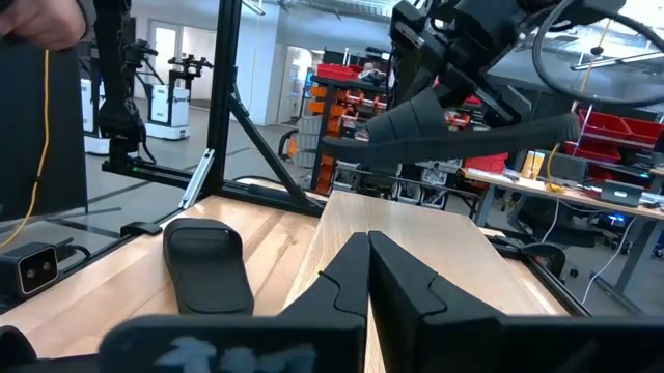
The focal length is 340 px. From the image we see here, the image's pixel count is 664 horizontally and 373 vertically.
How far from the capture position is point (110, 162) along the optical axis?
0.776 meters

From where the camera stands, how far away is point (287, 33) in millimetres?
4545

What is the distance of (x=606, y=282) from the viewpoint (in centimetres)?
245.1

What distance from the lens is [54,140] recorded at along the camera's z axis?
1.880 meters

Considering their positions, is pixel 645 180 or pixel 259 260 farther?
pixel 645 180

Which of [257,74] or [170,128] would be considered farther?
[257,74]

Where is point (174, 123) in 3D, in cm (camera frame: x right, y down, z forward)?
(-175.5, -70.0, 366.4)

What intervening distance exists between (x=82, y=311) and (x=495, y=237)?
0.725 meters

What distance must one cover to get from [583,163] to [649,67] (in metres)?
2.282

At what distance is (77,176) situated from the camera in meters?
2.056

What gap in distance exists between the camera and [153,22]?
14.353 ft

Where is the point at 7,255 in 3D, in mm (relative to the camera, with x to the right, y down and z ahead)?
(-347, 73, 351)

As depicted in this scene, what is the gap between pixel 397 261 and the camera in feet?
0.261

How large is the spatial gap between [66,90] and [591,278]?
375.5 cm

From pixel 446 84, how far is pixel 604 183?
6.903ft

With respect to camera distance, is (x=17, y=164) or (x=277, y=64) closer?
(x=17, y=164)

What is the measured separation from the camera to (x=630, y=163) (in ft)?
10.519
